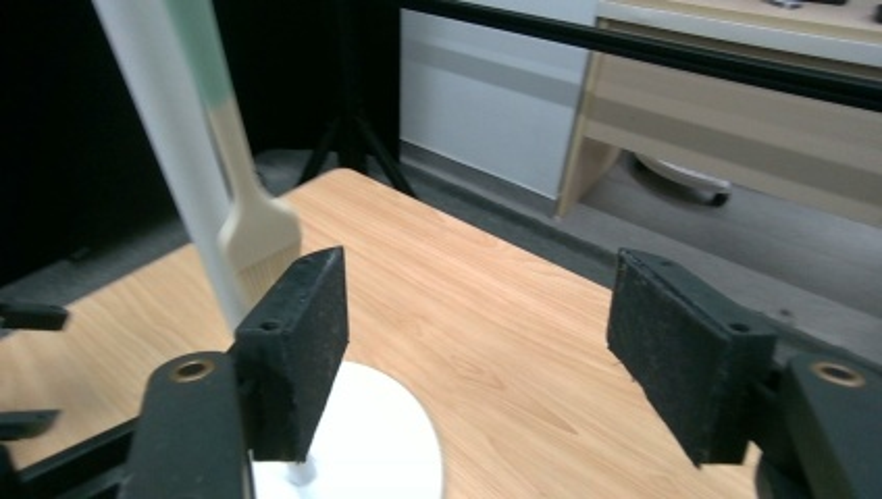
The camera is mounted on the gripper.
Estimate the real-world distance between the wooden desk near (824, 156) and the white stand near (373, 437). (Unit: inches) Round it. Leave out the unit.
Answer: 50
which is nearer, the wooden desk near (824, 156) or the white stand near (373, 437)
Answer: white stand
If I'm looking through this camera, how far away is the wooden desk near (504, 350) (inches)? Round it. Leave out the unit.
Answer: 18
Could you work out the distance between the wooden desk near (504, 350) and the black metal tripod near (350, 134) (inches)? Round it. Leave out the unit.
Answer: 51
